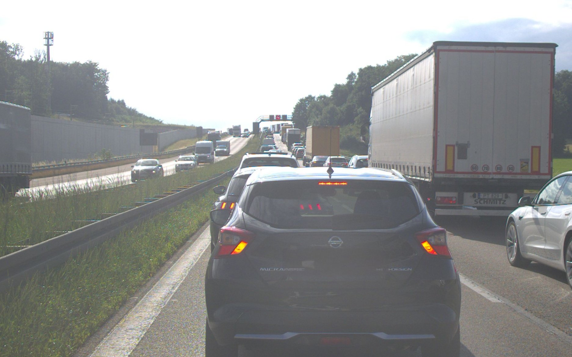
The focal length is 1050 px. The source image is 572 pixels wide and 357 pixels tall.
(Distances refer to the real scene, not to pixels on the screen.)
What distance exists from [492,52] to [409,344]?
16.3 m

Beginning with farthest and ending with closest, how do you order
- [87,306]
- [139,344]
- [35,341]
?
[87,306]
[139,344]
[35,341]

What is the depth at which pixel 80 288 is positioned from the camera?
948 centimetres

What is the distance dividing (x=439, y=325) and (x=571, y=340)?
2.96 meters

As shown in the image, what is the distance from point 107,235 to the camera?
43.5 ft

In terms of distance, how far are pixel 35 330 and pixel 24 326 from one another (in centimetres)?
17

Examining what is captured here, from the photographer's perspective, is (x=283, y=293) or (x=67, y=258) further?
(x=67, y=258)

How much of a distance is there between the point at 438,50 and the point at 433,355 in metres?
16.0

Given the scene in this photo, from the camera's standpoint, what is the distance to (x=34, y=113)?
4638 centimetres

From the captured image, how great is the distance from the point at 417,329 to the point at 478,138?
625 inches

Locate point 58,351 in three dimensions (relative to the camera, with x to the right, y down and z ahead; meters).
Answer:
(-1.71, 1.30, 7.87)

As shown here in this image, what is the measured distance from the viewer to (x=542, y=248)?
1406 cm

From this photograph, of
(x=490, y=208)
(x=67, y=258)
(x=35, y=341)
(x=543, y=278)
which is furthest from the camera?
(x=490, y=208)

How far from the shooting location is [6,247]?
9286 millimetres

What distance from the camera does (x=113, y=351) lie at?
8291 millimetres

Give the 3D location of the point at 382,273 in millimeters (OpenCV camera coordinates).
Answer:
(624, 607, 6744)

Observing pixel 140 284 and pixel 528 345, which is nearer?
pixel 528 345

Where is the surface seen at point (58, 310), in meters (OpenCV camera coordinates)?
(-1.92, 1.11, 8.82)

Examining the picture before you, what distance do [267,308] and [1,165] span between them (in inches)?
1404

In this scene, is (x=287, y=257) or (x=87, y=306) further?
(x=87, y=306)

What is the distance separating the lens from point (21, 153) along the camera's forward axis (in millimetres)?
43851

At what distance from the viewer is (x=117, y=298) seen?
10812mm

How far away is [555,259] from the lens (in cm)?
1343
